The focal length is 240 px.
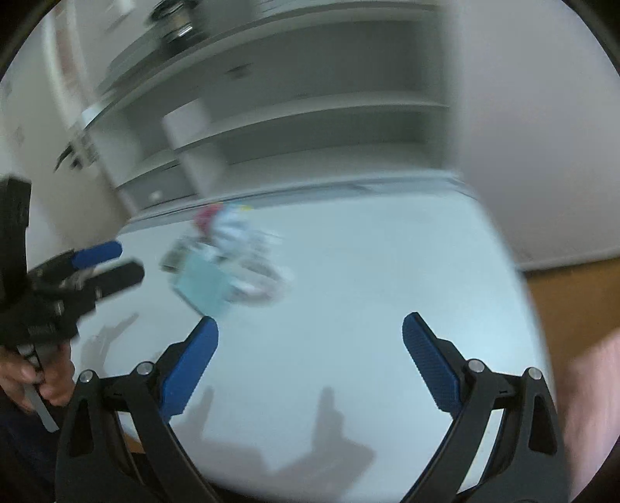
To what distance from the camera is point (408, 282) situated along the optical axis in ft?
0.735

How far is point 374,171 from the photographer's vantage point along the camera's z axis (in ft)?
1.235

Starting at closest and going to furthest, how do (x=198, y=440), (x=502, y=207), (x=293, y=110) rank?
(x=198, y=440)
(x=293, y=110)
(x=502, y=207)

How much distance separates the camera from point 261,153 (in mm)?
516

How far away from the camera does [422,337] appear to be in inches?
3.47

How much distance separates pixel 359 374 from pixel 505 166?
2.281 feet

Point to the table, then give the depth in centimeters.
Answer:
(388,252), 25.6 centimeters

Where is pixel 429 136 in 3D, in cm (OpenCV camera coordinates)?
(22.5, -22.6, 37.4)

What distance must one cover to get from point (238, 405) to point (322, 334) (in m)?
0.101

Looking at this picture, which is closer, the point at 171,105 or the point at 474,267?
the point at 474,267

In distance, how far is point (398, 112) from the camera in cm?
41.5

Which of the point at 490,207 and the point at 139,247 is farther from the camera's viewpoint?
the point at 490,207

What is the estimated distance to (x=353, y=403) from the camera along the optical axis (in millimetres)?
158

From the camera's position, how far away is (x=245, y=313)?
9.34 inches

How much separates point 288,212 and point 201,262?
144mm

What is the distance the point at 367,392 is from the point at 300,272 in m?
0.145

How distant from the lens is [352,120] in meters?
0.443

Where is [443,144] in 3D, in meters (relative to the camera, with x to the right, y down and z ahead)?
(0.220, -0.183, 0.322)
